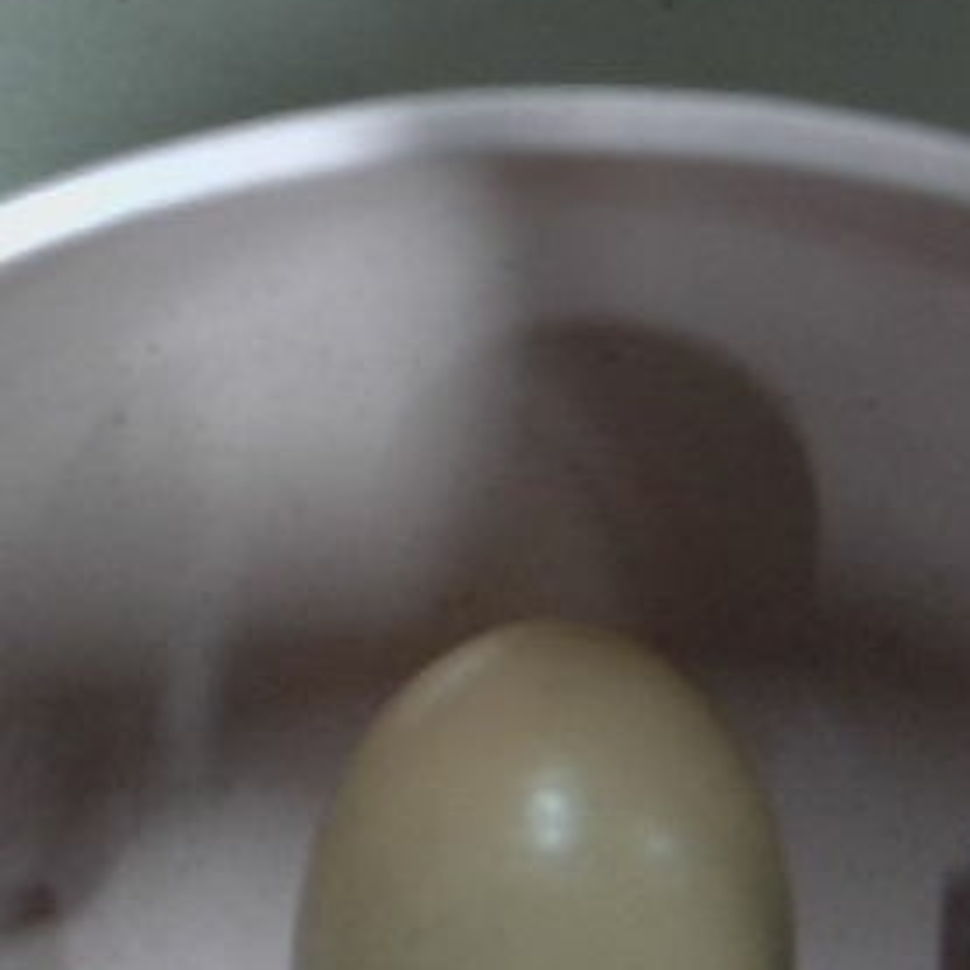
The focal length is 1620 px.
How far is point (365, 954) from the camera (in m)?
0.133
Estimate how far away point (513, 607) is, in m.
0.157
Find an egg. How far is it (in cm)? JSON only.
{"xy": [541, 912], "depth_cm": 12.9}
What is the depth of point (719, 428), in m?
0.155
